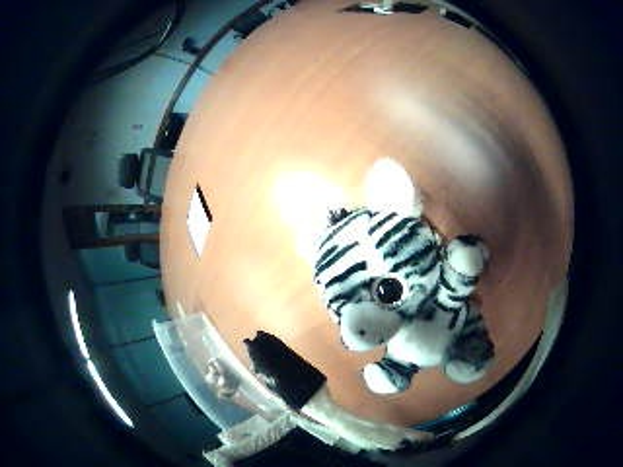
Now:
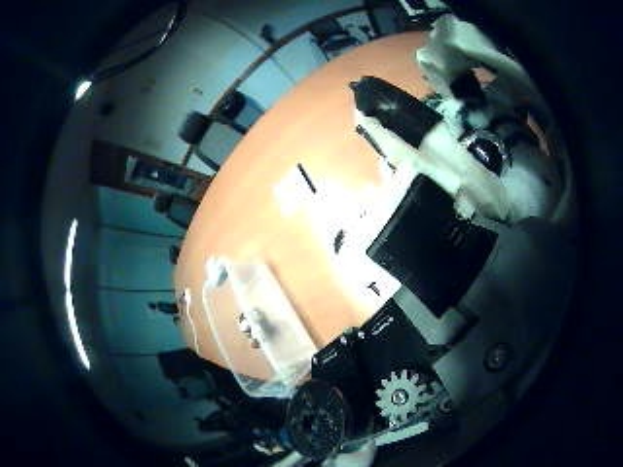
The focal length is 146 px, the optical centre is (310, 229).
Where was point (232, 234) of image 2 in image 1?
[179, 279]
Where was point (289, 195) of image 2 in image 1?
[195, 231]
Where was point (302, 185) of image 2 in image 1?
[200, 215]
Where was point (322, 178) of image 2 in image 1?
[213, 199]
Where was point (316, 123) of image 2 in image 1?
[209, 124]
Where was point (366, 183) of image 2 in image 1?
[255, 193]
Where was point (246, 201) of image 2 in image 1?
[176, 241]
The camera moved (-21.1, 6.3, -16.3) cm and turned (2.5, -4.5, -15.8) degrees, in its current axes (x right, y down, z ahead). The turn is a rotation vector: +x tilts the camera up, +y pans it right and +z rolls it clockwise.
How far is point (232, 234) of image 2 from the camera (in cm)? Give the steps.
Same point in image 1: (179, 279)
Lens distortion: too large to triangulate
Depth by eye ≈ 73.6 cm
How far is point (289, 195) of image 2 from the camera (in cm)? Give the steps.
Same point in image 1: (195, 231)
Lens distortion: too large to triangulate
Depth by eye ≈ 54.0 cm
